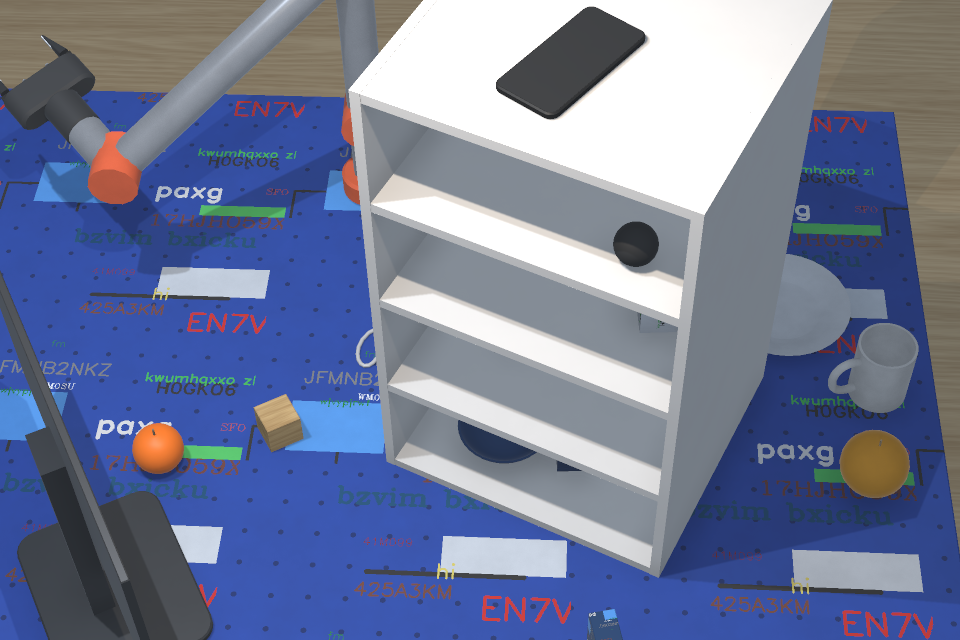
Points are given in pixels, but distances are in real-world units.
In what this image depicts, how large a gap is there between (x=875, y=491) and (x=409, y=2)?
2.09 metres

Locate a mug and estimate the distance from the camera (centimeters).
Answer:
[870, 373], 196.5 centimeters

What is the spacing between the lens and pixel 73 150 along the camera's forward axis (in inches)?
91.56

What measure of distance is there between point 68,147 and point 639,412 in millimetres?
967

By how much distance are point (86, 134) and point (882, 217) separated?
103.5 centimetres

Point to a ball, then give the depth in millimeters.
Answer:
(636, 244), 1542 millimeters

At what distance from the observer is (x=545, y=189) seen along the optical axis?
64.64 inches

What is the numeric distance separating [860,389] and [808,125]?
415mm

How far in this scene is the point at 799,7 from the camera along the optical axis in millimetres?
1590

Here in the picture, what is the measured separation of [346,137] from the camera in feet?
7.07

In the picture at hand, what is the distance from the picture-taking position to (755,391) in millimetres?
2033

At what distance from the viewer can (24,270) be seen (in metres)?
2.18

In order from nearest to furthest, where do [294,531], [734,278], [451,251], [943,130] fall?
[734,278] < [451,251] < [294,531] < [943,130]

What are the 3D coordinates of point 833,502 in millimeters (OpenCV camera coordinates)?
(409, 211, 1930)

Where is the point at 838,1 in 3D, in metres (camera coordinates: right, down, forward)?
(0.787, -0.699, 3.658)

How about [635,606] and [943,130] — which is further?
[943,130]

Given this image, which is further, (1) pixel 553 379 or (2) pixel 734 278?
(1) pixel 553 379

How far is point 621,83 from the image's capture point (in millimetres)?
1526

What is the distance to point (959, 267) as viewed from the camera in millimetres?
3154
